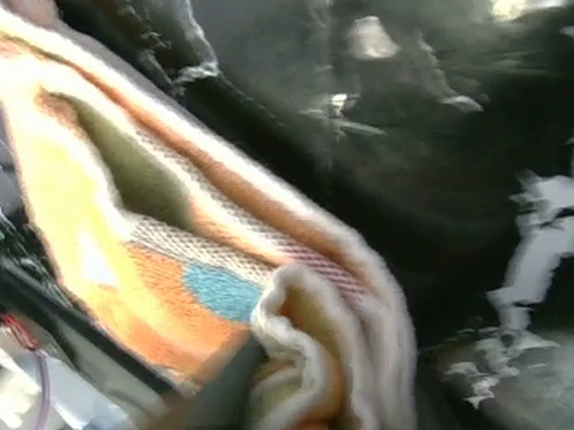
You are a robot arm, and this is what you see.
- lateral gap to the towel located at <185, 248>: Left by 28 millimeters.
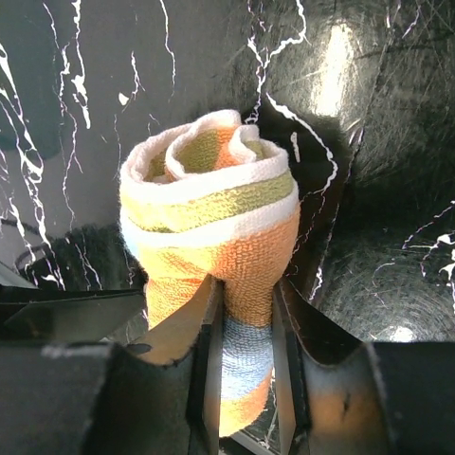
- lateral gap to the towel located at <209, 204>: Left by 11 millimeters.
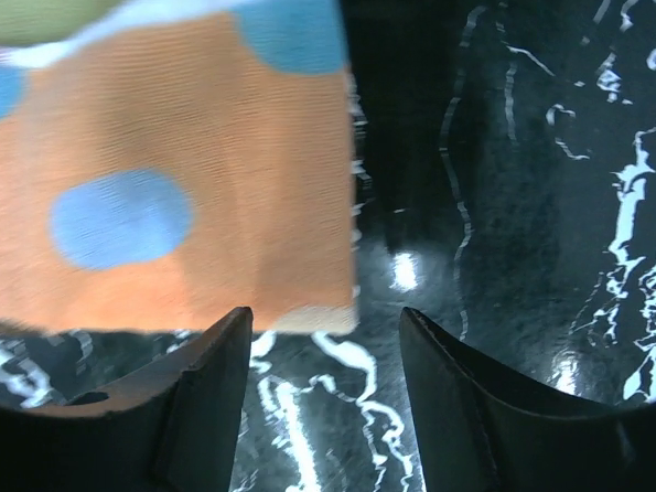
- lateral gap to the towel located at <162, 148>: Left by 56 millimeters.
